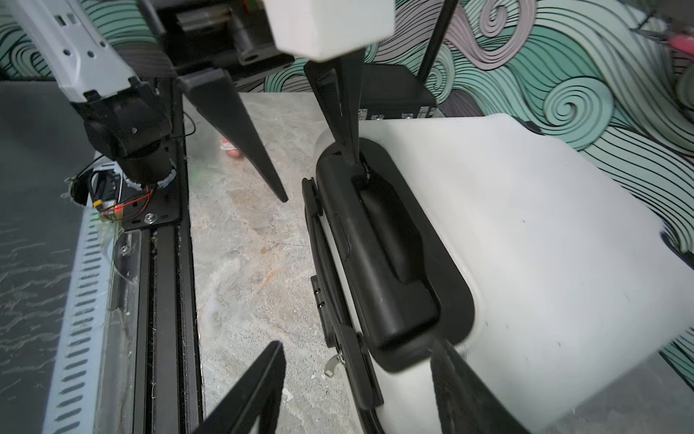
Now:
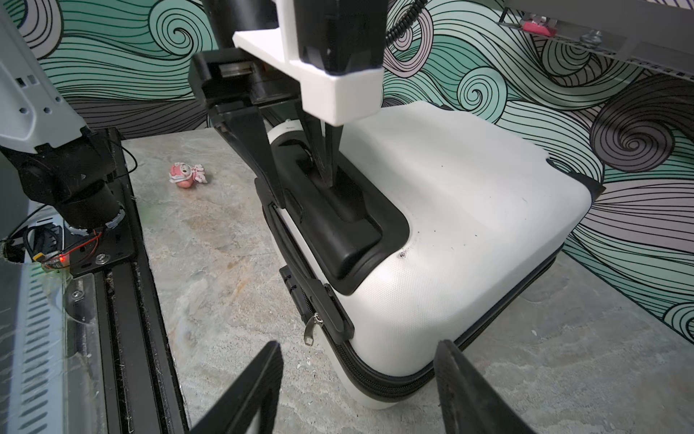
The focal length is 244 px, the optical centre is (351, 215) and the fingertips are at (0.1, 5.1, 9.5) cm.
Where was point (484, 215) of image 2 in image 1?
[573, 314]
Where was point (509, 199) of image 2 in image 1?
[608, 293]
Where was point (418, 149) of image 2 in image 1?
[495, 184]
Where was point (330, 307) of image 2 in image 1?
[360, 367]
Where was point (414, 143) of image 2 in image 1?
[491, 174]
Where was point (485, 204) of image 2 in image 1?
[575, 298]
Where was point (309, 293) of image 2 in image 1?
[340, 339]
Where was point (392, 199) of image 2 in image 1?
[456, 260]
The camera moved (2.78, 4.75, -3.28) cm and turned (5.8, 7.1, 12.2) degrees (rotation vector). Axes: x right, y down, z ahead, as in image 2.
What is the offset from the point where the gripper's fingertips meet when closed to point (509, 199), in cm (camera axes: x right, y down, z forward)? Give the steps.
Match in image 1: (608, 293)
Lens distortion: small, but non-square pixels can throw off triangulation
Depth by eye ≈ 23.7 cm
Right of the camera ≈ 15.3 cm
Down from the camera ≈ -1.4 cm
From the fingertips = (right, down, depth) − fingertips = (15.3, -1.4, 23.7) − (0.1, 5.1, 9.5) = (15.2, -6.5, 14.2) cm
Is that point where the fingertips would close? no
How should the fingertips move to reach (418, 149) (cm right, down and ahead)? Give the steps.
Match in image 1: (495, 184)
Lens distortion: small
Without the rotation = (495, 184) rotated by (-5.8, -7.1, -12.2) degrees = (449, 185)
Shift in y = 185 − 149 = 36 px
Pixels from centre = 185 − 215 = -30 px
Depth = (focal length × move down − pixels from centre × move ahead) ÷ shift = (244 × 4.75 − (-30) × (-3.28)) ÷ 36 = (1159 − 98.4) ÷ 36 = 1060.6 ÷ 36 = 29.5 cm
Right of the camera ≈ 8.0 cm
Down from the camera ≈ -7.4 cm
From the fingertips = (right, down, depth) − fingertips = (8.0, -7.4, 29.5) − (0.1, 5.1, 9.5) = (7.9, -12.5, 20.0) cm
Is that point where the fingertips would close? no
